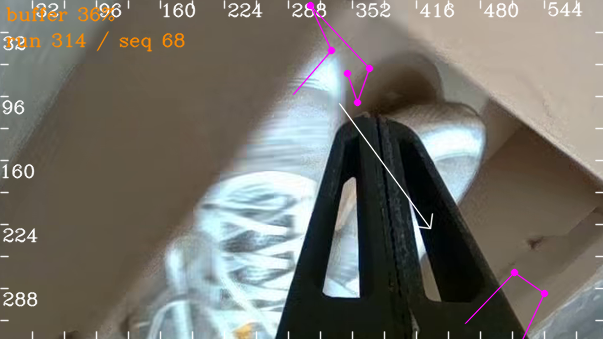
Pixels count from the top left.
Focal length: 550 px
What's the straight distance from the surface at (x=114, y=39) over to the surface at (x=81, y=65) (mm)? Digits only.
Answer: 27
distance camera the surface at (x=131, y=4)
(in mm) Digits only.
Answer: 247
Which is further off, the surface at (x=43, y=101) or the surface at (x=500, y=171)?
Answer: surface at (x=500, y=171)
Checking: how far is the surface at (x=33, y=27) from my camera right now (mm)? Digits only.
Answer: 250
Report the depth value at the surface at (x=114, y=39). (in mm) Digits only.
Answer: 247
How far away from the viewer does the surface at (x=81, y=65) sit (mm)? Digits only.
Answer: 263
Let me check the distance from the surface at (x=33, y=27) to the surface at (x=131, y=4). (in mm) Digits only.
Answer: 45
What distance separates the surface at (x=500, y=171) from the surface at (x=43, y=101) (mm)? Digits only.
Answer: 291
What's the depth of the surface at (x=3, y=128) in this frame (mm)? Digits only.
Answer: 271
